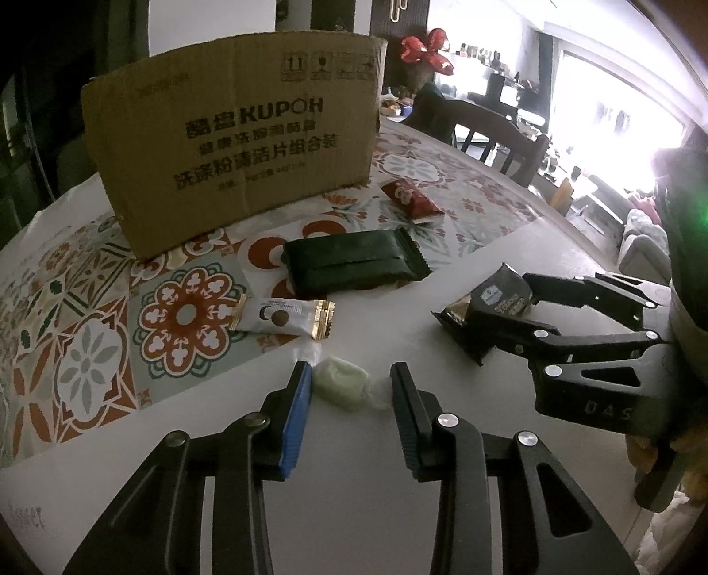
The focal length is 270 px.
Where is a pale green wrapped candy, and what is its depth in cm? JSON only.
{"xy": [340, 384], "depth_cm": 11.6}
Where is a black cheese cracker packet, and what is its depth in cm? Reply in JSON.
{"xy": [500, 297], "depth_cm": 15.0}
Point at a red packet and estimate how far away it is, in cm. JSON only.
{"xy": [410, 200], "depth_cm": 21.4}
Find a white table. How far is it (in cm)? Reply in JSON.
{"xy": [509, 248], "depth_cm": 21.2}
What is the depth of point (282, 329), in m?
0.136
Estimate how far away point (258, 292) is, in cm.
16.2
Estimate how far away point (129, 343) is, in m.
0.129
